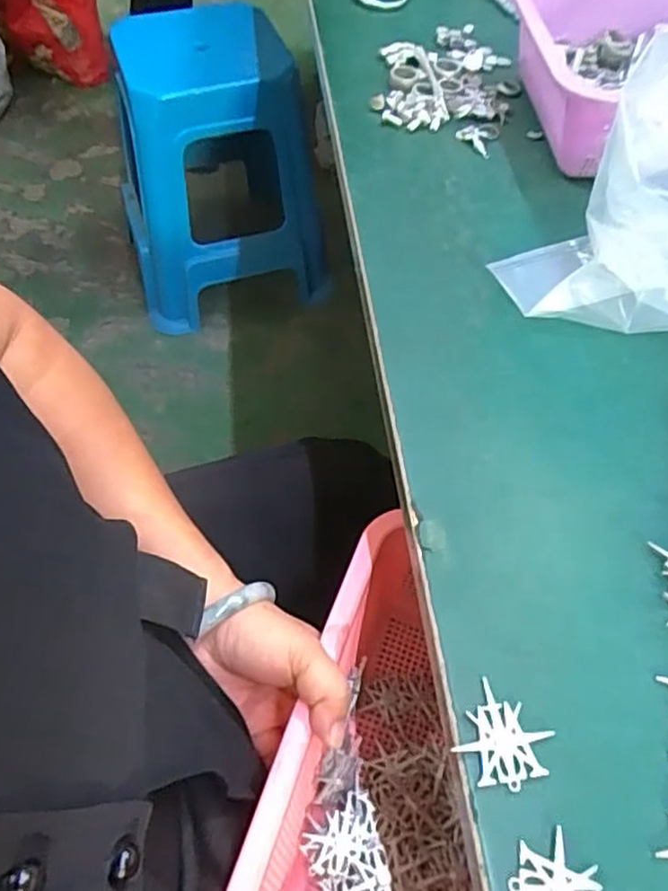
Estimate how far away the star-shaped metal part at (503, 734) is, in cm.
26.4
